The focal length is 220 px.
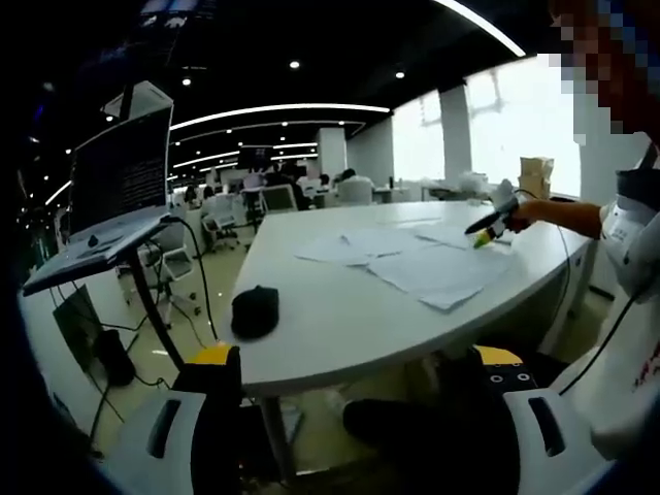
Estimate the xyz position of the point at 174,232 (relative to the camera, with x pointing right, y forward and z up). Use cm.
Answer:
(-153.5, 143.3, 13.9)

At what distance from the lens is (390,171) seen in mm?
5181

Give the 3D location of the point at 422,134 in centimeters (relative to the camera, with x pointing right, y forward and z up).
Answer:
(142.2, 374.9, 226.7)

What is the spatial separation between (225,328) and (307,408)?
0.805 m

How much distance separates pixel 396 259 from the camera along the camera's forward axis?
0.440 metres

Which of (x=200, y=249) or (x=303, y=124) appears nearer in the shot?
(x=200, y=249)

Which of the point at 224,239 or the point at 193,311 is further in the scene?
the point at 224,239

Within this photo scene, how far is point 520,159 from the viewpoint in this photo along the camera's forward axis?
1.308 m

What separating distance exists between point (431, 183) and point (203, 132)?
529.4 cm

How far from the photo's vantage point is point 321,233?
68.7cm

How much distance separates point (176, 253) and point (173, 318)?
1.901 feet

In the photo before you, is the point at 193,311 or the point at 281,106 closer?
the point at 193,311

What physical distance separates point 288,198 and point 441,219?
6.023ft

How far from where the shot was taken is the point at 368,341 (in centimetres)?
21.5

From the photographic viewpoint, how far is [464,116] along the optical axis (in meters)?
2.597

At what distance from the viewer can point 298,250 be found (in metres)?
0.531

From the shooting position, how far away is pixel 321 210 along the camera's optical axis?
1.237m

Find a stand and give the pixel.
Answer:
[152,307]
